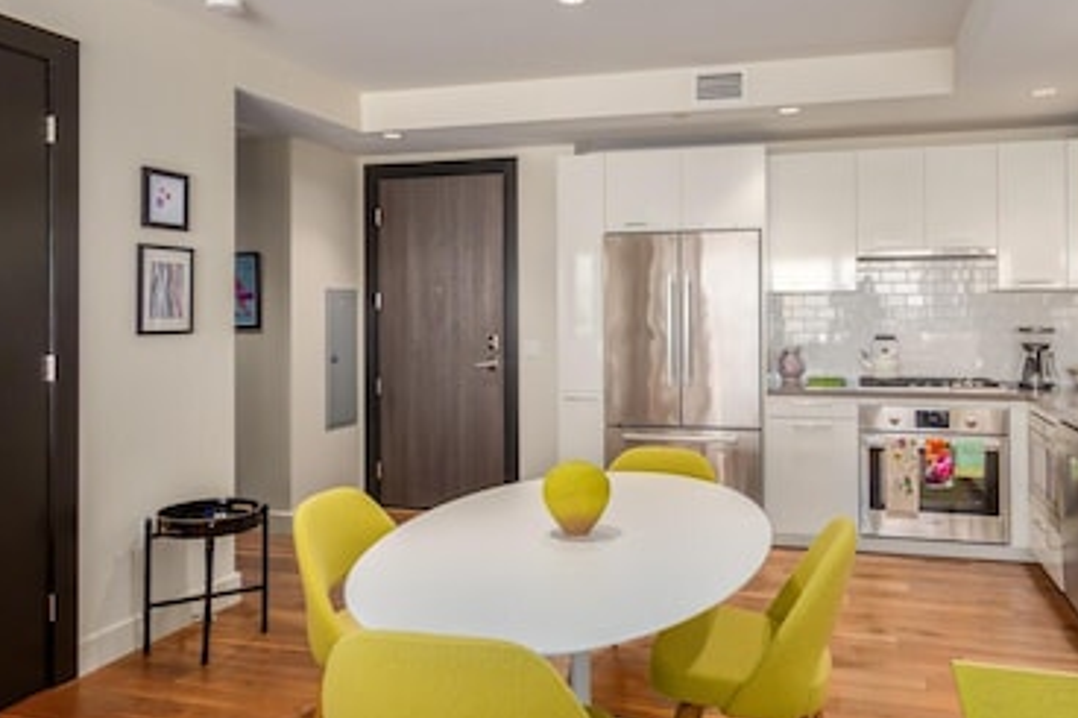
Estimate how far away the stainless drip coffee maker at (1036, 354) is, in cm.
505.1
